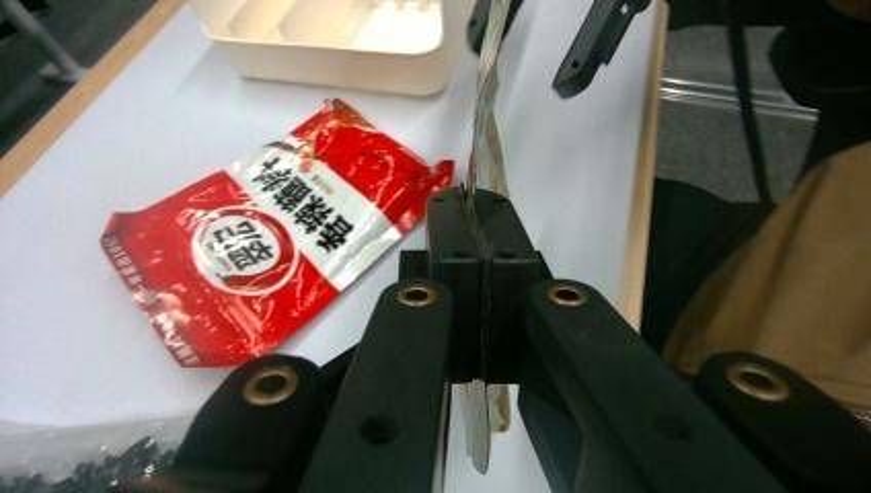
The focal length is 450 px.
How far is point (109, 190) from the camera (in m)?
0.37
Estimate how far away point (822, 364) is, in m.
0.20
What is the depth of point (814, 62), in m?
0.35
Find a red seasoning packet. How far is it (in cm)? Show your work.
Pixel: (243, 251)
Edge pixels: (142, 308), (422, 160)
Apparent size = √((422 − 142)² + (308 − 160)²) = 317 px
Physical size ≈ 20.8 cm
Depth = focal length × physical size ÷ apparent size = 450 × 20.8 ÷ 317 = 29.5 cm
